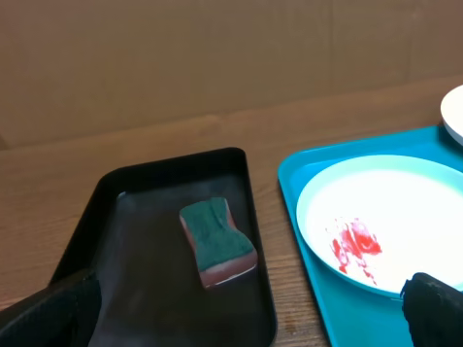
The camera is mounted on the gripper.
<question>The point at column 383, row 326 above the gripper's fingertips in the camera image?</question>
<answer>No.</answer>
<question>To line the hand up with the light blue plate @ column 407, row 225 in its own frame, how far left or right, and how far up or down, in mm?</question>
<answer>Move 151 mm to the right and 107 mm down.</answer>
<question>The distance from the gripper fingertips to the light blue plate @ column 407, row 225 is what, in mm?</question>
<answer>It measures 262 mm.</answer>
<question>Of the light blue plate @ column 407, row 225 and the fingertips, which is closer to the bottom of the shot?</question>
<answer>The fingertips are nearer the bottom of the shot than the light blue plate @ column 407, row 225.</answer>
